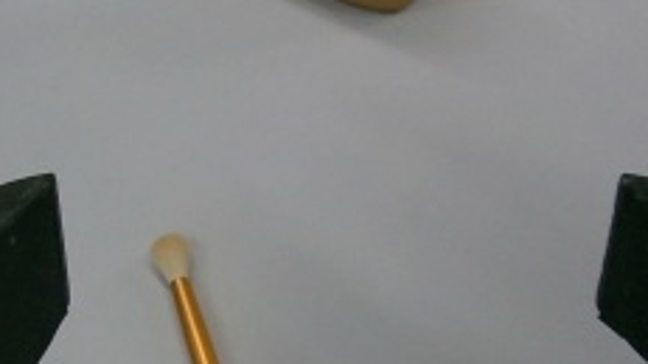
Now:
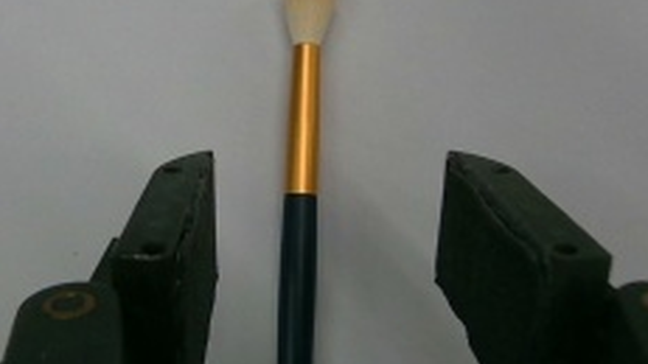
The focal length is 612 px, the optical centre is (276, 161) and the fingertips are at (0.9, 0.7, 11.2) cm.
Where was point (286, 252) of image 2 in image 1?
out of view
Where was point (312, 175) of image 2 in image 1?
out of view
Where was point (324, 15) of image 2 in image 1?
[184, 258]
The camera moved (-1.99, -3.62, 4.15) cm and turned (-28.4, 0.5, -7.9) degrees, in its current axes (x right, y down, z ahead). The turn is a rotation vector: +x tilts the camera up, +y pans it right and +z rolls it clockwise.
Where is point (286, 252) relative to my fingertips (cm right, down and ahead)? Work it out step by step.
Same point in image 1: out of view, so can't triangulate
Depth by eye ≈ 13.3 cm
Right of the camera = (x - centre x) × depth / focal length = (286 - 276) × 13.3 / 612 = 0.2 cm
Down from the camera = (y - centre y) × depth / focal length = (252 - 161) × 13.3 / 612 = 2.0 cm
From the fingertips = (right, down, depth) - fingertips = (0.2, 2.0, 13.3) - (0.9, 0.7, 11.2) = (-0.7, 1.3, 2.1) cm
If I closed now, would that point be between the fingertips? no
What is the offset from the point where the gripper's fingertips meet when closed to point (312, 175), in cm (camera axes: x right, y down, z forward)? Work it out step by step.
Same point in image 1: out of view, so can't triangulate
Depth by eye ≈ 13.6 cm
Right of the camera = (x - centre x) × depth / focal length = (312 - 276) × 13.6 / 612 = 0.8 cm
Down from the camera = (y - centre y) × depth / focal length = (175 - 161) × 13.6 / 612 = 0.3 cm
From the fingertips = (right, down, depth) - fingertips = (0.8, 0.3, 13.6) - (0.9, 0.7, 11.2) = (-0.1, -0.4, 2.4) cm
If I closed now, would that point be between the fingertips? no
